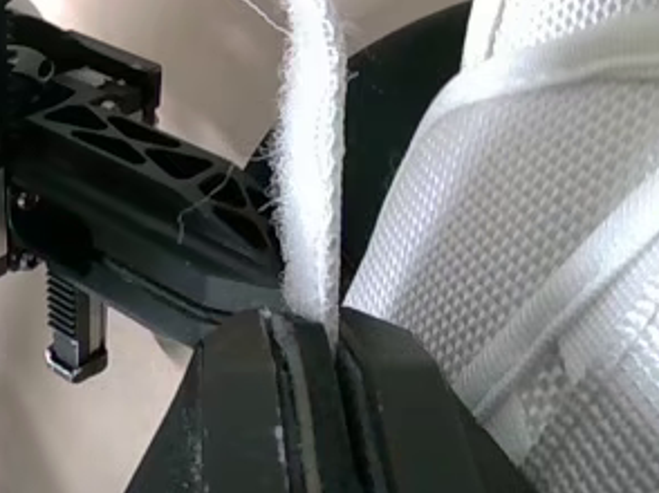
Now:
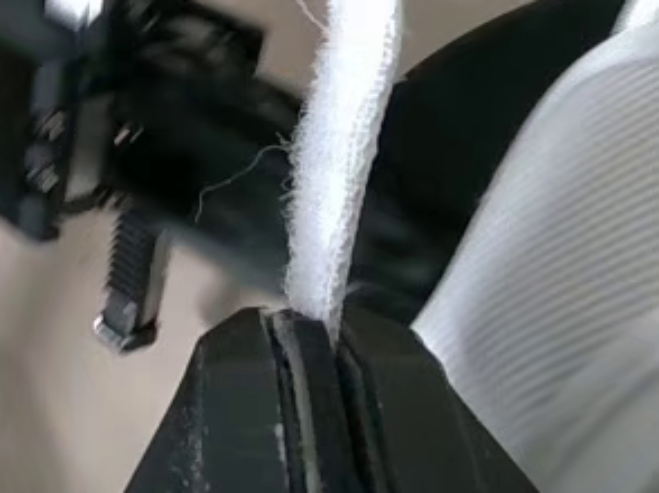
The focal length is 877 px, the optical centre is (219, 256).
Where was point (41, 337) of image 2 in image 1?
[23, 363]
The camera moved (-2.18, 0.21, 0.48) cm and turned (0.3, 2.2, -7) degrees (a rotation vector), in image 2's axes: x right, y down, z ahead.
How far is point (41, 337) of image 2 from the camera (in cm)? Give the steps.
Same point in image 1: (23, 363)
Lens distortion: small
Corrected for the turn = (23, 363) rotated by (-0.3, -2.2, 7) degrees = (-25, 342)
Parallax in x = -25 - 41 = -66 px
Pixels from centre = -25 - 219 = -244 px
Depth = (focal length * move right - pixels from centre * move ahead) / parallax = (877 * (-2.18) - (-244) * 0.48) / (-66) = (-1911.86 - (-117.12)) / (-66) = -1794.74 / (-66) = 27.2 cm
